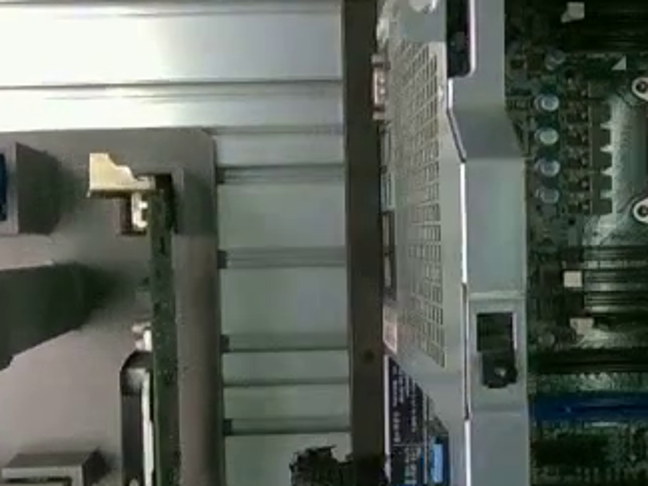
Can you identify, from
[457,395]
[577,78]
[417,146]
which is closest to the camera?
[457,395]

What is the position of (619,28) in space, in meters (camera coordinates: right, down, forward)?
(0.132, -0.096, 0.356)

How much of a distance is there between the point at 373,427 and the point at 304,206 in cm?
10.7

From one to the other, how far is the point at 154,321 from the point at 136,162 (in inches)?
4.07

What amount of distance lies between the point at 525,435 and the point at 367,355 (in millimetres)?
155

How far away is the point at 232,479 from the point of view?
0.371 metres

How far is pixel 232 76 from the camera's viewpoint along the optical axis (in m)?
0.366

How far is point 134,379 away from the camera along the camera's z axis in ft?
0.949

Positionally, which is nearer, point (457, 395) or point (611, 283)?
point (457, 395)

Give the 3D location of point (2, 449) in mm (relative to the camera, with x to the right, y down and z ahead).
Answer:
(-149, 96, 357)

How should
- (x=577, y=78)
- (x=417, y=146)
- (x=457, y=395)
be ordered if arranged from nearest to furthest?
(x=457, y=395) → (x=417, y=146) → (x=577, y=78)

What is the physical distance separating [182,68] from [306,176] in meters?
0.076

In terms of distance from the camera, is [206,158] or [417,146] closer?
[417,146]

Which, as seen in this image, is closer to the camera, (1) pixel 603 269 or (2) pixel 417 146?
(2) pixel 417 146

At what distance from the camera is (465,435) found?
20.8 centimetres

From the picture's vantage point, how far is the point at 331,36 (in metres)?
0.367

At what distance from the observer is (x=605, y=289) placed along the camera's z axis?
1.169 feet

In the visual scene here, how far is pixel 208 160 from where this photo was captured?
0.362 meters

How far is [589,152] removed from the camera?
35.6 centimetres

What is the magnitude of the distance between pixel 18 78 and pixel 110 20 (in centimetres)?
5.1

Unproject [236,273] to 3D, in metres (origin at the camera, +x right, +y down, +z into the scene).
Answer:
(-0.042, 0.015, 0.369)

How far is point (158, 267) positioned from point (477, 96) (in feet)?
0.452

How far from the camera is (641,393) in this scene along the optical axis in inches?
14.15
